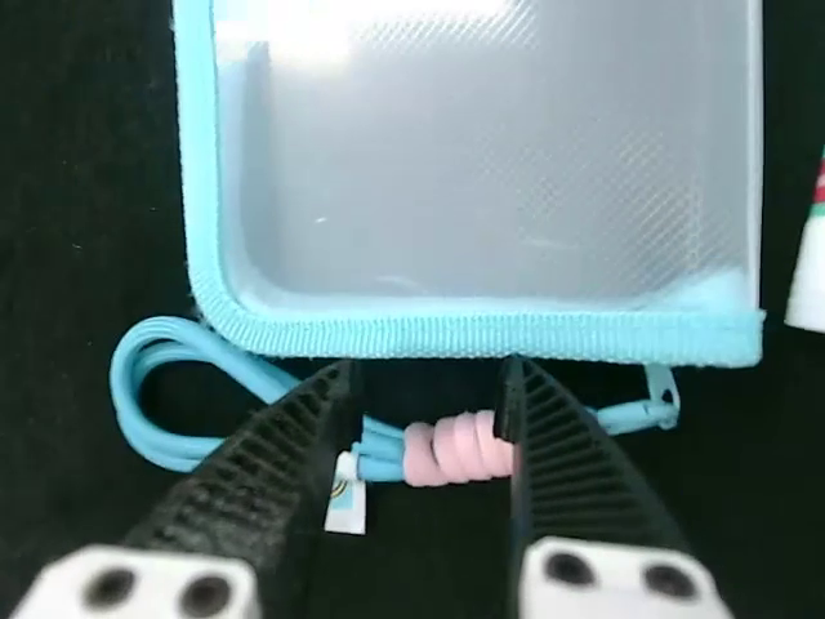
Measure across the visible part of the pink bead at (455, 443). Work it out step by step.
Physical size ≈ 1.7 cm
Endpoints: (452, 417), (461, 483)
Size in pixels = √((461 − 452)² + (483 − 417)²) = 67 px
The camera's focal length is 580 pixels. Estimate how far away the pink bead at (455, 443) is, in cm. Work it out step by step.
Depth = focal length × physical size ÷ size in pixels = 580 × 1.7 ÷ 67 = 14.7 cm
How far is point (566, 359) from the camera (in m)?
0.14
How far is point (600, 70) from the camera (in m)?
0.14
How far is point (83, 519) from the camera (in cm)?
19.0
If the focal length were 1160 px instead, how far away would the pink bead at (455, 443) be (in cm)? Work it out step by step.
Depth = focal length × physical size ÷ size in pixels = 1160 × 1.7 ÷ 67 = 29.4 cm
